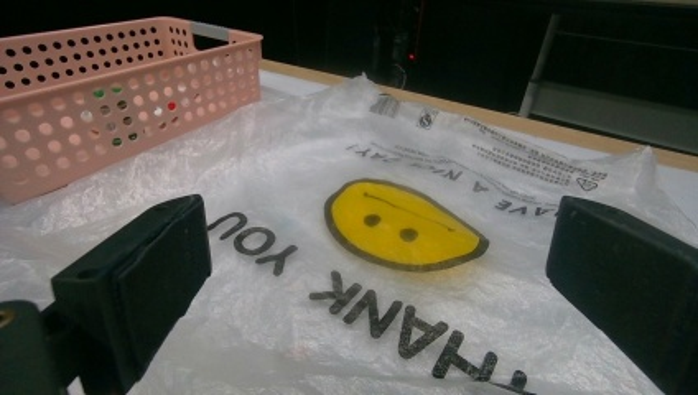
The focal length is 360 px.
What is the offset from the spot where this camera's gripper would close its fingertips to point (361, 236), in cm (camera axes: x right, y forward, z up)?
(0.0, 13.3, -2.0)

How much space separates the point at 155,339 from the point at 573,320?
0.207m

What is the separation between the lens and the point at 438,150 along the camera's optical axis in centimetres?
34.0

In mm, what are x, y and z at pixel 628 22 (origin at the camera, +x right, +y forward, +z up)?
(957, 1216, 599)

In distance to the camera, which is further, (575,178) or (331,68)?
(331,68)

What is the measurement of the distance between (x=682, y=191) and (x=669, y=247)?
0.324 metres

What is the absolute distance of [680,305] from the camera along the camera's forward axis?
61mm

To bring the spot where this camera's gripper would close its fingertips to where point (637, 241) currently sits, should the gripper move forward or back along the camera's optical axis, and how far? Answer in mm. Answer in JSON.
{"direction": "back", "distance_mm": 45}

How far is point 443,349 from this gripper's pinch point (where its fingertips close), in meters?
0.108

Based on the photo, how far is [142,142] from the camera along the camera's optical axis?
1.105ft

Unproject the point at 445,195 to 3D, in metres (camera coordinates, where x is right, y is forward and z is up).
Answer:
(0.078, 0.289, 0.002)

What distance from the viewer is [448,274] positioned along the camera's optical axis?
0.727 feet

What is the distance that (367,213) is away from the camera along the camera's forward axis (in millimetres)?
265

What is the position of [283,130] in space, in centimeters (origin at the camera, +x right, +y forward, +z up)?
(-6.6, 36.7, 6.8)

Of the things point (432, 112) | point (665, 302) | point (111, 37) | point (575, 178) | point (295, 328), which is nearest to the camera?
point (665, 302)

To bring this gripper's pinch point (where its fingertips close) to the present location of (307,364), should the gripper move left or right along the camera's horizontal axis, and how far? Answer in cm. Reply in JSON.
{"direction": "left", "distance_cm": 2.9}

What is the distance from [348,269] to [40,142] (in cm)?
26.0

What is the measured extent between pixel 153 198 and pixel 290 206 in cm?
11.5

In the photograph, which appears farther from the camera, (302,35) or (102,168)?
(302,35)

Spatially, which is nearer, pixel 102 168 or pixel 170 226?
pixel 170 226

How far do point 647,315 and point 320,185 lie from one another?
24.9 cm

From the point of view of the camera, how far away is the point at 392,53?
1859mm

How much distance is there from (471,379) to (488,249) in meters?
0.093

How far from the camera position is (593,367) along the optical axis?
0.571ft

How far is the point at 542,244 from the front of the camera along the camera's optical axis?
0.786 ft

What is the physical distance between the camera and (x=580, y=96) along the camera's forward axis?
1.405 m

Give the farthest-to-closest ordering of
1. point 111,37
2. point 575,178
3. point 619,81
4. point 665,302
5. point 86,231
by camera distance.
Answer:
point 619,81 → point 111,37 → point 575,178 → point 86,231 → point 665,302
